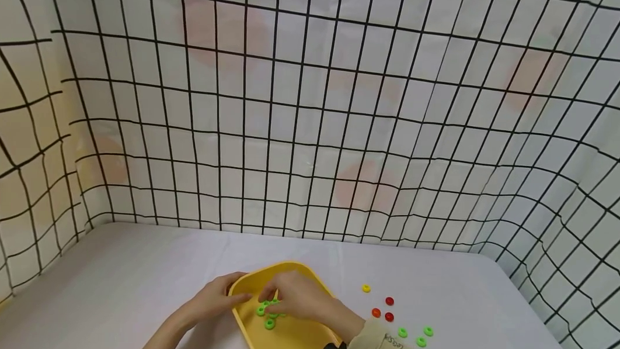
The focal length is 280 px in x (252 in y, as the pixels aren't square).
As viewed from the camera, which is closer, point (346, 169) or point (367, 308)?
point (367, 308)

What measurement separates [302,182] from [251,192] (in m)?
0.124

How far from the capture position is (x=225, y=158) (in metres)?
0.625

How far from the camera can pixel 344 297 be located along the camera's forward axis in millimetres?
569

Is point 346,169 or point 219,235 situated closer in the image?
point 346,169

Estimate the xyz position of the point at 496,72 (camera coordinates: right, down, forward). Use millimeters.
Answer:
(354, -215, 523)

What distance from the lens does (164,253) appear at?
2.089ft

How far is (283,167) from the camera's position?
2.074ft

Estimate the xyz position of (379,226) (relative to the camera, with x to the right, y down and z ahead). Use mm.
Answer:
(175, 144, 697)

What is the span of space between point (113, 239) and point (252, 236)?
30.8 cm

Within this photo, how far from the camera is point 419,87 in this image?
1.756 feet

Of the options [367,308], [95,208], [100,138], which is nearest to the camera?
[367,308]

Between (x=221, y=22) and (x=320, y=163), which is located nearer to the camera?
(x=221, y=22)

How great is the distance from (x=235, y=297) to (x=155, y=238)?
32.7cm

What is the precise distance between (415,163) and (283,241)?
0.380 meters

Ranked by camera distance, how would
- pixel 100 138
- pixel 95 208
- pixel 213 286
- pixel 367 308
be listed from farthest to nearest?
pixel 95 208, pixel 100 138, pixel 367 308, pixel 213 286

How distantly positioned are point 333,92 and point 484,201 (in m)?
0.471

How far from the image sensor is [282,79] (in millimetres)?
539

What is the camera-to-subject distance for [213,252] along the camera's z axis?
651 mm

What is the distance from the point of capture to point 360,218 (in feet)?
2.275

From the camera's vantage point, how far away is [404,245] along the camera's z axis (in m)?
0.733

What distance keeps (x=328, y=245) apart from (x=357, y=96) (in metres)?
0.404

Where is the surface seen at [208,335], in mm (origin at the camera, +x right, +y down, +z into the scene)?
(-169, 298, 472)
